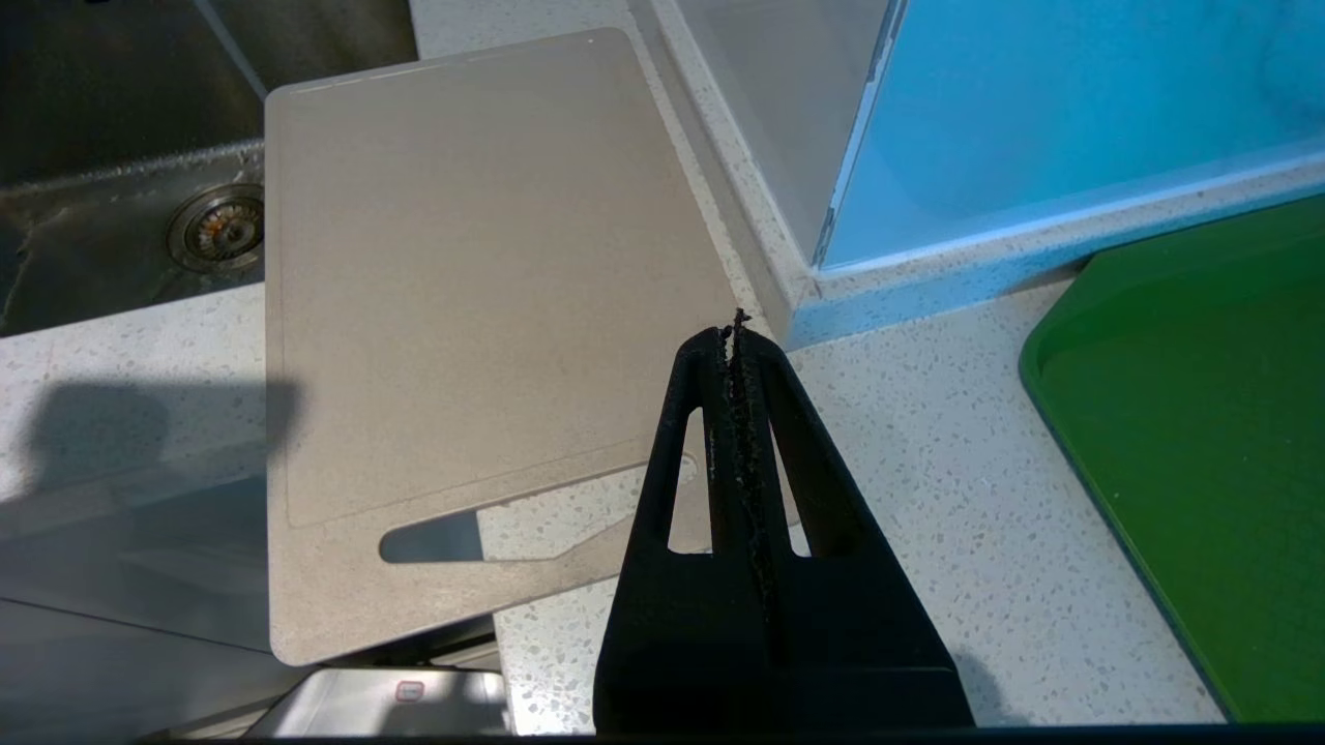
Prompt: Do you know how wide the cutting board is? Round it.
Response: approx. 0.25 m

Prompt: What distance is the cutting board from the camera at? Round it.
Response: approx. 0.37 m

